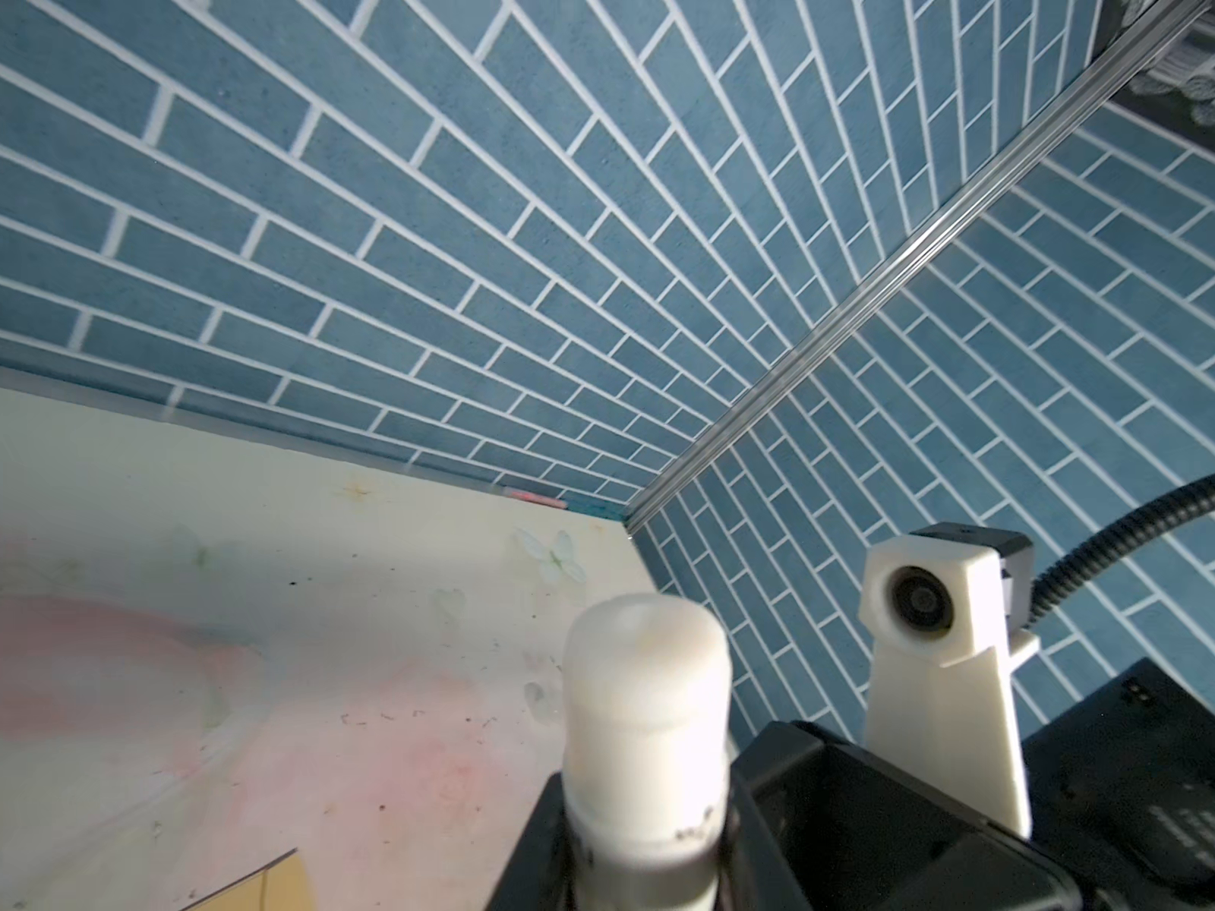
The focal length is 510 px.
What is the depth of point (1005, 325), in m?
0.65
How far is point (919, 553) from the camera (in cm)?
15.5
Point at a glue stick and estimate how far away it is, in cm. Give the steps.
Position in the image: (645, 710)
Endpoints: (563, 751), (728, 752)
Span in the image = √((728 - 563)² + (752 - 751)²) = 165 px
Real span ≈ 2.2 cm
Distance from the camera = focal length · real span / span in the image = 510 · 2.2 / 165 = 6.8 cm
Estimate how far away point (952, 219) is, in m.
0.69
